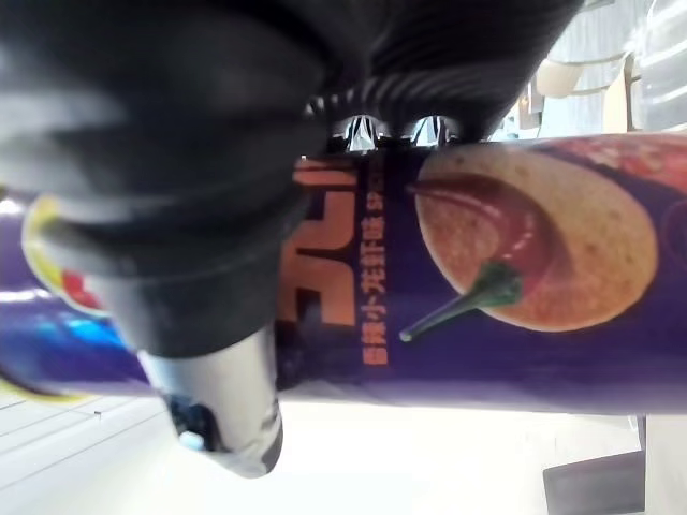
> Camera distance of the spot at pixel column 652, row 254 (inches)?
3 in.
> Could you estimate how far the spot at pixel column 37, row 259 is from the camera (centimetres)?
8 cm.
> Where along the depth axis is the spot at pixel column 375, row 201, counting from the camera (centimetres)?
8 cm.
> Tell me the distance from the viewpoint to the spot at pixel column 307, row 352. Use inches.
3 in.
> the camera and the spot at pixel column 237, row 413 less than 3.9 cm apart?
No.
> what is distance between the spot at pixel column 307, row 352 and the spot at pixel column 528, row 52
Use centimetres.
8 cm.
